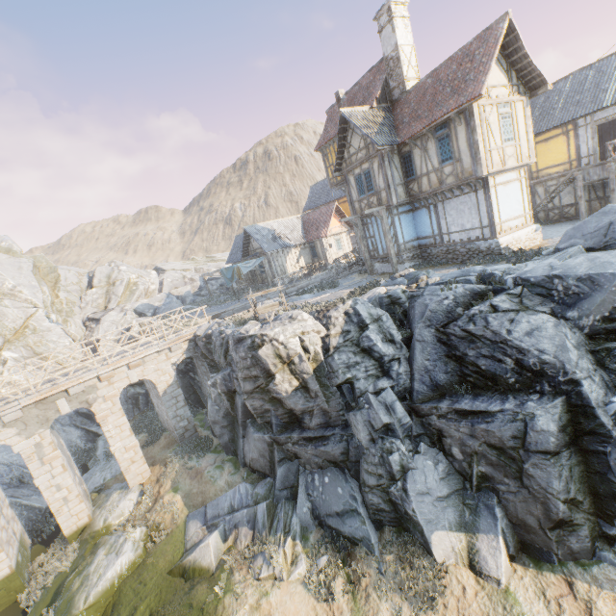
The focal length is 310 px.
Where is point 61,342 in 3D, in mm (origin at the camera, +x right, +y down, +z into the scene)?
(-23183, 3209, 28922)

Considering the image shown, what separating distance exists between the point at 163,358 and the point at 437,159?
716 inches

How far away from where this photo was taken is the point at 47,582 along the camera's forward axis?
1332 centimetres

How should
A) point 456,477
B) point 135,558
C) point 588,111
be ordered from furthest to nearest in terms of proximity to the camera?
point 588,111, point 135,558, point 456,477

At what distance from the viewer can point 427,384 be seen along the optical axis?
37.2ft

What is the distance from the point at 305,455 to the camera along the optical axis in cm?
1301

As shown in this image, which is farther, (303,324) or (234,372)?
(234,372)

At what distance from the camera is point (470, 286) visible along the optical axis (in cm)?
1139

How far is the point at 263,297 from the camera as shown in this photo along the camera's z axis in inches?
977

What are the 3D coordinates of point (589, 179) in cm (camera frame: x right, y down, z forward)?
(1591, -726, 1741)

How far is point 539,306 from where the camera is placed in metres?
10.1

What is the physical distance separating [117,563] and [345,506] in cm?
932

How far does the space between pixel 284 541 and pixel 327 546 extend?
1.61 metres

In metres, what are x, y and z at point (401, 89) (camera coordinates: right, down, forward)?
(5.57, -12.99, 18.27)

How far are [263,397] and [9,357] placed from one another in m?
25.1

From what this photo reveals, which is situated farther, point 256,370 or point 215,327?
point 215,327

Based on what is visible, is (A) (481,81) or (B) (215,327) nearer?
(A) (481,81)

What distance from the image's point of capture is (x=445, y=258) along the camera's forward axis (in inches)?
693

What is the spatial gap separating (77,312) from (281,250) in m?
22.2

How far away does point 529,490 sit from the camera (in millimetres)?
9156

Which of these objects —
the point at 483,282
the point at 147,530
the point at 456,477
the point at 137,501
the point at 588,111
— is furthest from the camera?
the point at 588,111

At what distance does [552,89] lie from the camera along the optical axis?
20.5 m

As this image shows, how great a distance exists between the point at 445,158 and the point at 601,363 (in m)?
10.9
